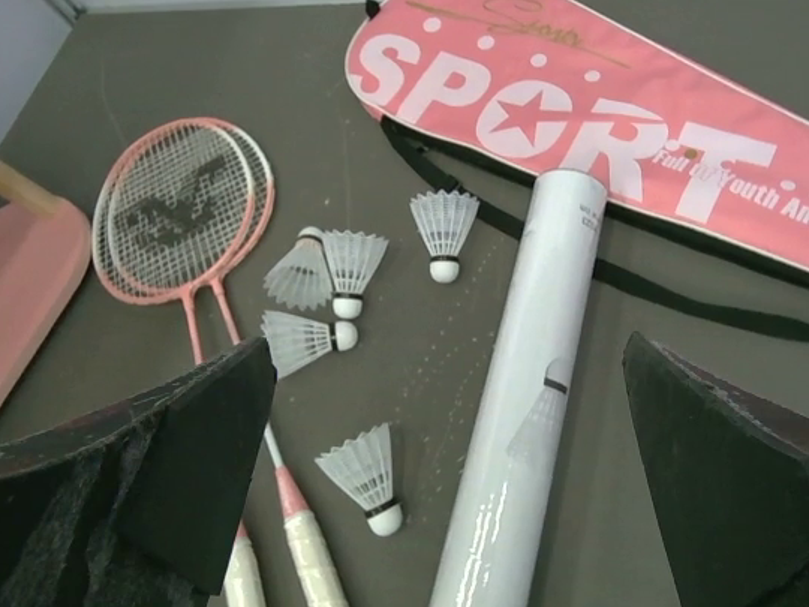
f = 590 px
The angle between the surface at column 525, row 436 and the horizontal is 21 degrees.
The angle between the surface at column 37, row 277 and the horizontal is 1 degree.
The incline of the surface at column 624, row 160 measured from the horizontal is 2 degrees.
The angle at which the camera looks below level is 61 degrees.
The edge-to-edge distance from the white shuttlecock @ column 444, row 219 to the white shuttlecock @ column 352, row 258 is 3 centimeters.
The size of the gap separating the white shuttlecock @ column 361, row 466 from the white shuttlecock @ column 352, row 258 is 11 centimeters.
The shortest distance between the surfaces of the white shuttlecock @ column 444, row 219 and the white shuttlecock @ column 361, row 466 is 13 centimeters.
